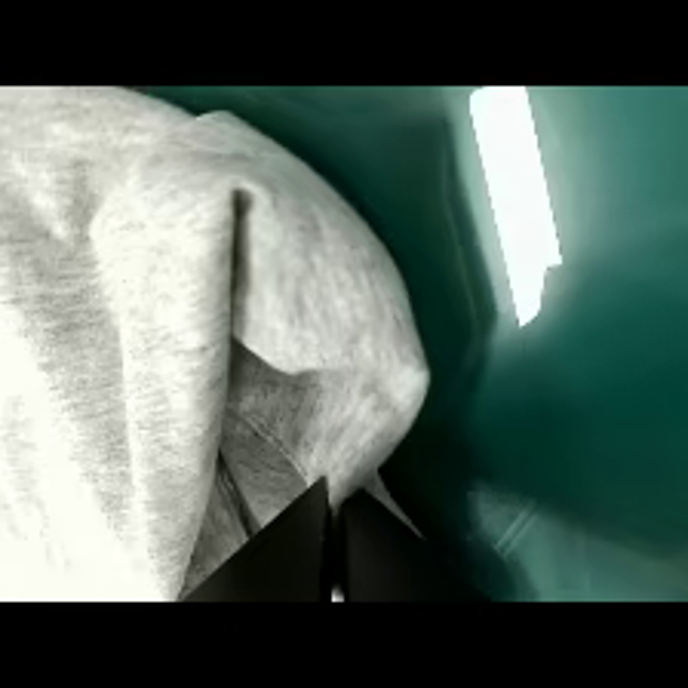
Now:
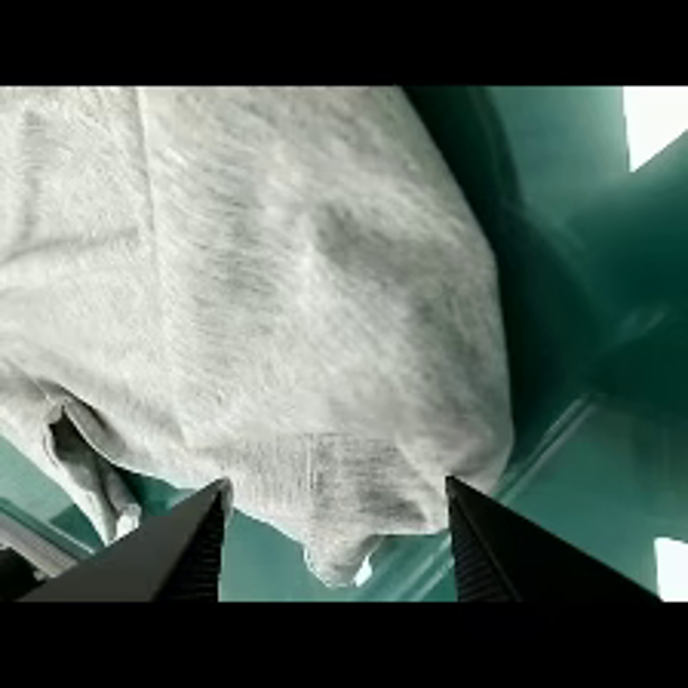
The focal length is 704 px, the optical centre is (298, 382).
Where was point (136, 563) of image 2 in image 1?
on the gripper
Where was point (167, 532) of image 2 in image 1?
on the gripper
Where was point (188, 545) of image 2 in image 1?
on the gripper
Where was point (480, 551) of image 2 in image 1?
on the gripper
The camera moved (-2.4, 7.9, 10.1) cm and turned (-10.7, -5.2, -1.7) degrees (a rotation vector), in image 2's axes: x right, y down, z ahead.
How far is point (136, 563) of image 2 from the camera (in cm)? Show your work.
Same point in image 1: it moves with the camera, so can't triangulate
Depth by eye ≈ 14.2 cm
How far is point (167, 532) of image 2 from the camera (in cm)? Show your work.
Same point in image 1: it moves with the camera, so can't triangulate
Depth by eye ≈ 15.8 cm
